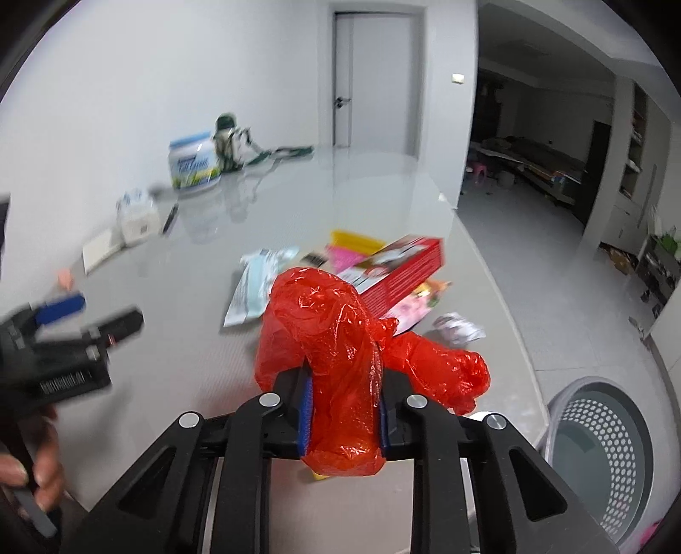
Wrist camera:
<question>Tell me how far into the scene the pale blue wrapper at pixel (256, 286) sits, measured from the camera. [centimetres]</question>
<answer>Around 25.8 centimetres.</answer>
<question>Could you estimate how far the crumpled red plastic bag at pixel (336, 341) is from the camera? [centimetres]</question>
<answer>Around 9.4 centimetres.</answer>
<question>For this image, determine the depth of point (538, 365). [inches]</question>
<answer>Around 40.3 inches.</answer>
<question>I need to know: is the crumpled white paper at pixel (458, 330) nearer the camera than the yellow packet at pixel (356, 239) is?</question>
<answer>Yes.</answer>
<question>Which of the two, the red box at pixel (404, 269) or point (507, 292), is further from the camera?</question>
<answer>Point (507, 292).</answer>
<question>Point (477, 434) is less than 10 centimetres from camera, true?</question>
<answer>Yes.</answer>
